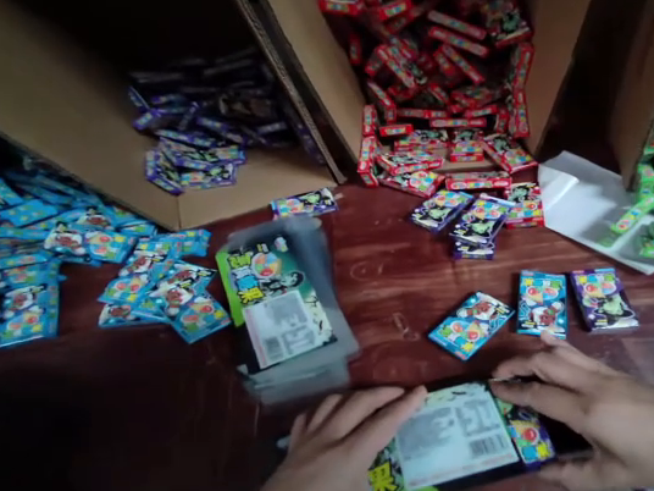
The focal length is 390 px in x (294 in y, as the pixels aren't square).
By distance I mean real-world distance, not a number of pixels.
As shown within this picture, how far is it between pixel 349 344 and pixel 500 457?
176mm

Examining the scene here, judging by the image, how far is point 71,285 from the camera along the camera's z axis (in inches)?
23.25

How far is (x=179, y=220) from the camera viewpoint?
23.80 inches

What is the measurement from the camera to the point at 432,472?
0.951 feet

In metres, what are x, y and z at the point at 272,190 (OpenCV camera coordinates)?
(-0.077, -0.109, 0.608)

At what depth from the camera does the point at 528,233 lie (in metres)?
0.423

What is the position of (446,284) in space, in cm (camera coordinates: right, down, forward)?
(13.3, 6.0, 42.6)

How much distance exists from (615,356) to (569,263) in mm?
130

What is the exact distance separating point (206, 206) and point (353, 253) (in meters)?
0.252

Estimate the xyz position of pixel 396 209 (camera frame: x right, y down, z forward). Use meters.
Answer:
(0.092, -0.062, 0.511)

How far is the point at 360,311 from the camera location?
43.9cm

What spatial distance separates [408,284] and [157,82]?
58.2 cm

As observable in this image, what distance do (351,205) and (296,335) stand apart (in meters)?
0.230

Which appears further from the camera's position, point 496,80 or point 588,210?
point 496,80

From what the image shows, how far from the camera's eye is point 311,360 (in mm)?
405

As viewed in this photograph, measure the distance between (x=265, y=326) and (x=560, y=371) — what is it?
0.282 metres

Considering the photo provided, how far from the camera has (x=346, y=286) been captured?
462 mm

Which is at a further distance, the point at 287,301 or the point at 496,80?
the point at 496,80

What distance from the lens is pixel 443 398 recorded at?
1.047 ft

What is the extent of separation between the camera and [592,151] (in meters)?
0.521
